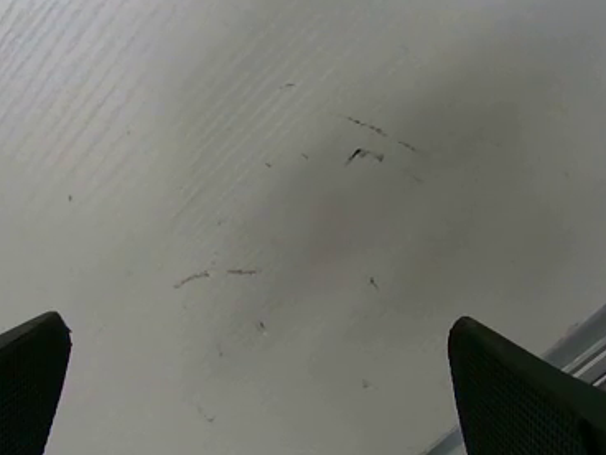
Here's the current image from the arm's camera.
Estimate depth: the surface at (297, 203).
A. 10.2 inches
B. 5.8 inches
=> A.
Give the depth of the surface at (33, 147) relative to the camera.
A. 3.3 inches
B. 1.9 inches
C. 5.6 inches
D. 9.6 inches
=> D.
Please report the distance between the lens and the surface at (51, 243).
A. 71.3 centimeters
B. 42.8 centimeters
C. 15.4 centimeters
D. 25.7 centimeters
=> D.
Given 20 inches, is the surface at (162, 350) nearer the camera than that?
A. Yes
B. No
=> A.
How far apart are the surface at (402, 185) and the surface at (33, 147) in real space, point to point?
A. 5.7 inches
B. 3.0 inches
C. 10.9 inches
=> A.
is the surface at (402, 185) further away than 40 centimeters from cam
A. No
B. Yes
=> A.
